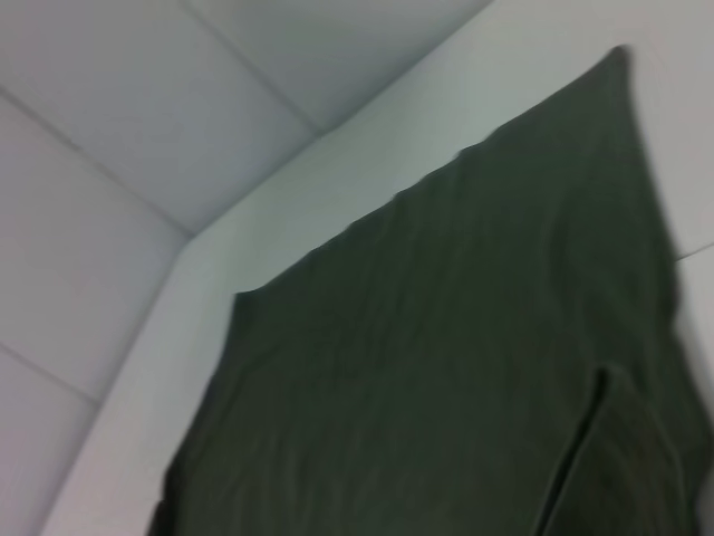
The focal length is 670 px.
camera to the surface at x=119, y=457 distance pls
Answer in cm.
83.6 centimeters.
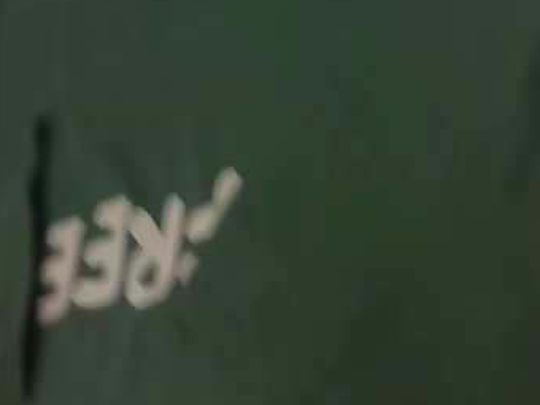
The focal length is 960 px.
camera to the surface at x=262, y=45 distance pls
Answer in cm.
43.1 centimeters.
